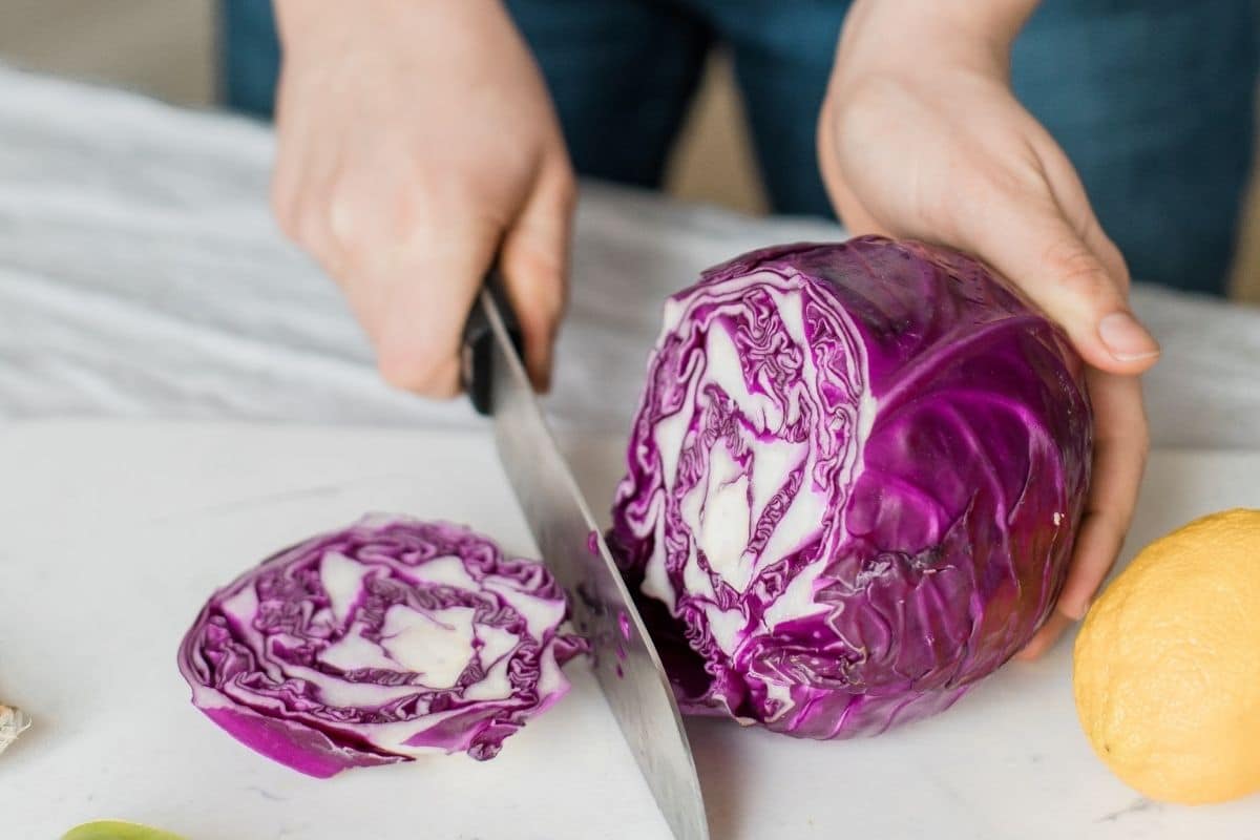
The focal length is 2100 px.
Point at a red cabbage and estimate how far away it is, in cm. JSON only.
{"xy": [848, 482], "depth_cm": 60.7}
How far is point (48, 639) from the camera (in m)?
0.692
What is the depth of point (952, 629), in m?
0.615
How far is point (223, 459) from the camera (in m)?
0.782
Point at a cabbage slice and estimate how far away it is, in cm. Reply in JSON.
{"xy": [379, 646], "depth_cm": 66.1}
